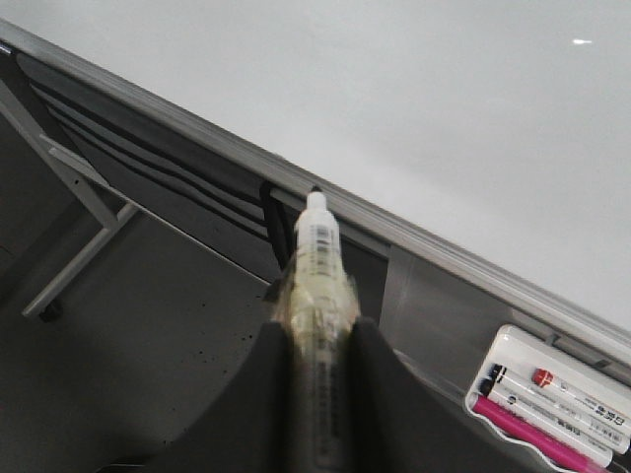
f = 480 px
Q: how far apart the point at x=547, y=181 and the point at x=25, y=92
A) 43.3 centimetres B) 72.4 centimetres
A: B
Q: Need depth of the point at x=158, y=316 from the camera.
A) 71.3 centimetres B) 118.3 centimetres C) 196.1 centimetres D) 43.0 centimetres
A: B
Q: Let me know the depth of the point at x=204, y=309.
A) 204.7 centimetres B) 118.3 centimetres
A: B
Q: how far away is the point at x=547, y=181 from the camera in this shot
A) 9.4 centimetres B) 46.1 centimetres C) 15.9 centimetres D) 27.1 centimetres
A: D
